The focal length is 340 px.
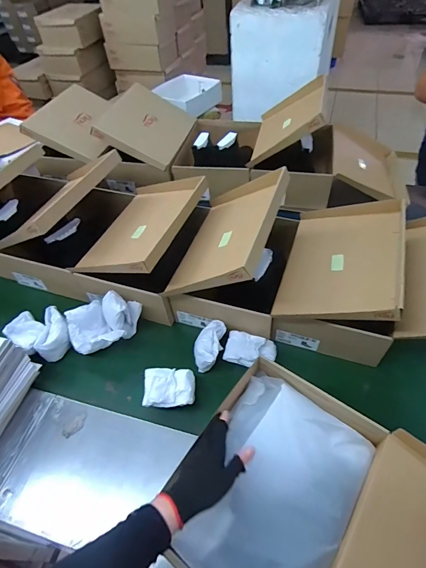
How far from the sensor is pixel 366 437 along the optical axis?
1.955 ft

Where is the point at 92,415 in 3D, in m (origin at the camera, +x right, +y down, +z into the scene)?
(-0.254, 0.278, 0.735)

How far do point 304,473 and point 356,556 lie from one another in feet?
0.391

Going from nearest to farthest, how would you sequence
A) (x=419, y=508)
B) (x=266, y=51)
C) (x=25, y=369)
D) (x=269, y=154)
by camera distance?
(x=419, y=508), (x=25, y=369), (x=269, y=154), (x=266, y=51)

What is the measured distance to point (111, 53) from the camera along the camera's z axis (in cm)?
206.6

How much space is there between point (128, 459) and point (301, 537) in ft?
1.117

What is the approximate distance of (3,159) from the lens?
4.124 feet

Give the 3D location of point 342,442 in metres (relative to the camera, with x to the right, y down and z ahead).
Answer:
(0.219, 0.269, 0.576)

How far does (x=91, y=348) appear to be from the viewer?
32.09 inches

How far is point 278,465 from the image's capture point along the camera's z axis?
55.9 cm

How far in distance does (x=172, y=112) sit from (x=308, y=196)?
0.628 m

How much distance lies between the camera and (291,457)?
565mm

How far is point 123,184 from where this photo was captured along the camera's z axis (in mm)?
1247

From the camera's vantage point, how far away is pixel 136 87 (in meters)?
1.243

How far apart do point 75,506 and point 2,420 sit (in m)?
0.239

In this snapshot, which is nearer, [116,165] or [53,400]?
[53,400]

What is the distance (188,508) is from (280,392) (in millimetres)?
259

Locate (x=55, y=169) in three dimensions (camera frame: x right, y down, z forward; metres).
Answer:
(-0.568, -0.415, 1.264)

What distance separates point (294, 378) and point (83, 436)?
44.4 centimetres

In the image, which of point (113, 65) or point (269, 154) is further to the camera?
point (113, 65)

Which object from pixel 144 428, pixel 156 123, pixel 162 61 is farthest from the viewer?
pixel 162 61

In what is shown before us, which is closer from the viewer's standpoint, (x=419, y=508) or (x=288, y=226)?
(x=419, y=508)

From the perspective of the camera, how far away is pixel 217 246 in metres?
0.814
